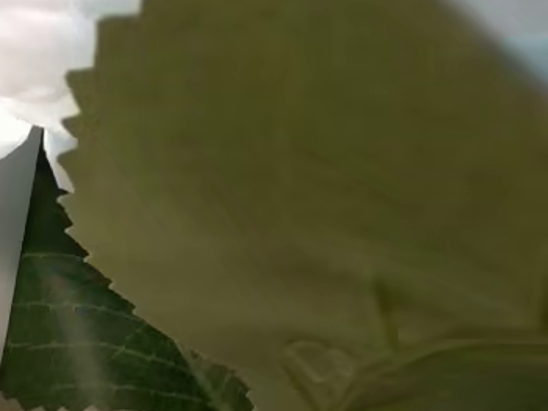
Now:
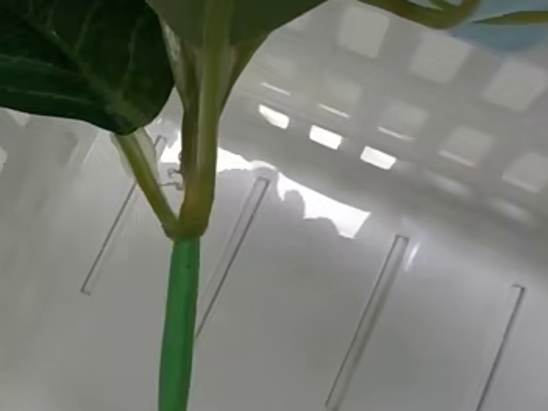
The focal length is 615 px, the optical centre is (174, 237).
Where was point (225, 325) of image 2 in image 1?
out of view
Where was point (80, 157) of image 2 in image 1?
out of view
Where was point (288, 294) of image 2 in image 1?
out of view
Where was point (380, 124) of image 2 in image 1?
out of view
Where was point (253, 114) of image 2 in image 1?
out of view
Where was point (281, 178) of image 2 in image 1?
out of view
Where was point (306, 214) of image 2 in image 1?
out of view
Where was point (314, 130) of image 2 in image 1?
out of view
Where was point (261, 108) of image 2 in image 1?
out of view
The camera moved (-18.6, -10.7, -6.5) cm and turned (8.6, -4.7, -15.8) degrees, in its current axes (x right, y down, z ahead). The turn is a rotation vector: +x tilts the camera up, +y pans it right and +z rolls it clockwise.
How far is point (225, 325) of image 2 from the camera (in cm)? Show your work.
Match in image 1: out of view, so can't triangulate
Depth ≈ 24.7 cm
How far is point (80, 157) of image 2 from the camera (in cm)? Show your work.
Match in image 1: out of view, so can't triangulate
Depth ≈ 26.3 cm
